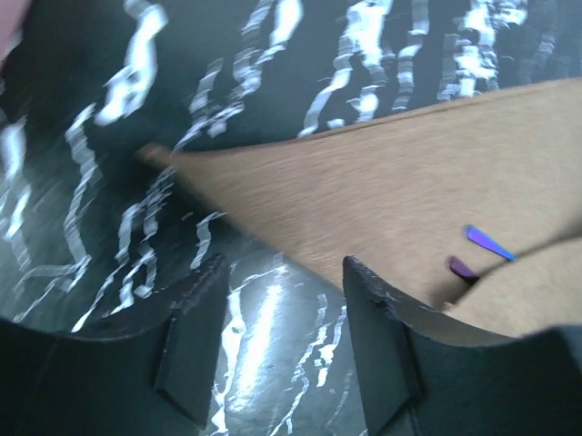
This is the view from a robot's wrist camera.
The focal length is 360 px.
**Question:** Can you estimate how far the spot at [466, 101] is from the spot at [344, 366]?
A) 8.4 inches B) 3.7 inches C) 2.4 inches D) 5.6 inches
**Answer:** A

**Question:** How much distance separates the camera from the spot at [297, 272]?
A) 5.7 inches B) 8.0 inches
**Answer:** B

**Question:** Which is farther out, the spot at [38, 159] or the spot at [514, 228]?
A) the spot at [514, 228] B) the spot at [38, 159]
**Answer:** A

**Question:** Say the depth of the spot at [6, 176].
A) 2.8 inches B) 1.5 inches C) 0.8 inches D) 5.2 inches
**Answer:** D

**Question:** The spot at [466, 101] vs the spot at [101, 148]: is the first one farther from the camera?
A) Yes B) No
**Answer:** A

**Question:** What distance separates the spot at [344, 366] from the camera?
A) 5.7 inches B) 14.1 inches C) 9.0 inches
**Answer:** C

